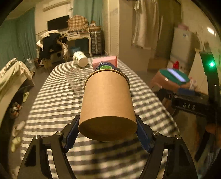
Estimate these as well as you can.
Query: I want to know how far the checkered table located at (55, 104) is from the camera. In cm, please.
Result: 20.6 centimetres.
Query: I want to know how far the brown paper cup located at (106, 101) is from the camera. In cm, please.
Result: 8.0 centimetres.
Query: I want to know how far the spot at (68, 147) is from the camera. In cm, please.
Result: 6.2 centimetres.
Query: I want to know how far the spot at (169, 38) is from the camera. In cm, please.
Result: 106.0 centimetres.
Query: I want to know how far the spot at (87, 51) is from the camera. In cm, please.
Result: 229.1 centimetres.
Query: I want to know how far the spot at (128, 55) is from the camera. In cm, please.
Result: 120.9 centimetres.
